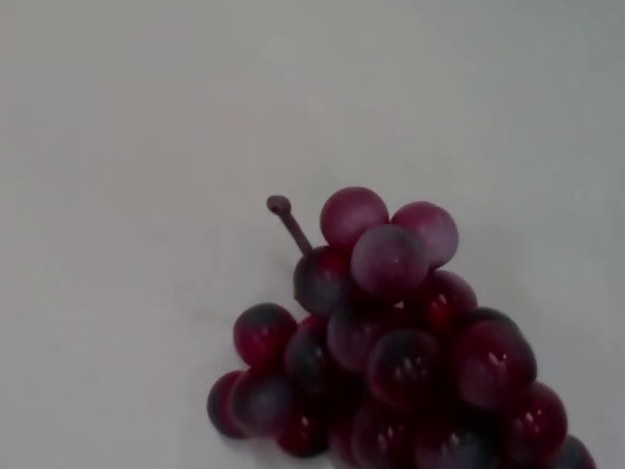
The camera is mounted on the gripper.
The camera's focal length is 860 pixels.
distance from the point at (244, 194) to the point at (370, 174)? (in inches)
about 1.5 inches
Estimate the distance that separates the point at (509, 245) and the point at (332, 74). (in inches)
about 3.0 inches
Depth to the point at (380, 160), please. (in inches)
about 10.2 inches
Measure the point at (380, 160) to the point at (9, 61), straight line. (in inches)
about 5.0 inches
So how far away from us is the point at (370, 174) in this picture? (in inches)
about 10.2 inches
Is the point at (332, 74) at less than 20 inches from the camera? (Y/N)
Y
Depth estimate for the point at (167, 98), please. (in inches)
about 10.7 inches
